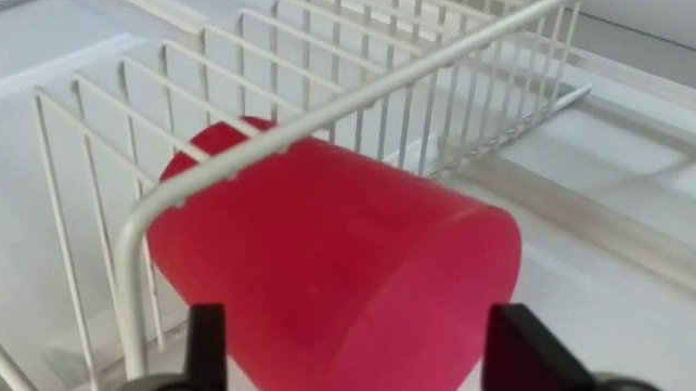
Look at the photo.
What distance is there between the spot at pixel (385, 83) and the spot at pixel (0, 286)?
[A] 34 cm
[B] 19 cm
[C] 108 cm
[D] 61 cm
B
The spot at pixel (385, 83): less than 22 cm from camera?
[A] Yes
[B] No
A
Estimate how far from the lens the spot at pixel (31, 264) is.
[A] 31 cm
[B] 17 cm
A
